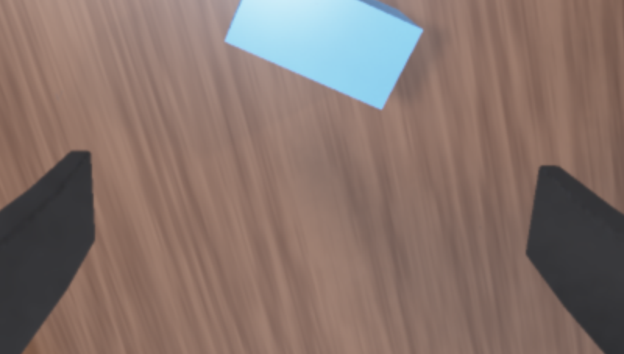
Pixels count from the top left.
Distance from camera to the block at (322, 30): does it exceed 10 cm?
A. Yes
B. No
A.
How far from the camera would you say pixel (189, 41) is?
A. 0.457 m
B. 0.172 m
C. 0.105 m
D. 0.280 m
D.
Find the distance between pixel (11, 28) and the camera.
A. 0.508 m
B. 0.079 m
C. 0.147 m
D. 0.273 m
D.
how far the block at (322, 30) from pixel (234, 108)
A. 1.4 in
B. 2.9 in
B.
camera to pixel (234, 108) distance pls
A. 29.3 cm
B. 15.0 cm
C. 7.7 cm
A.
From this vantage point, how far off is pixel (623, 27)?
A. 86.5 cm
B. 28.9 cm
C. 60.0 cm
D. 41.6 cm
B.
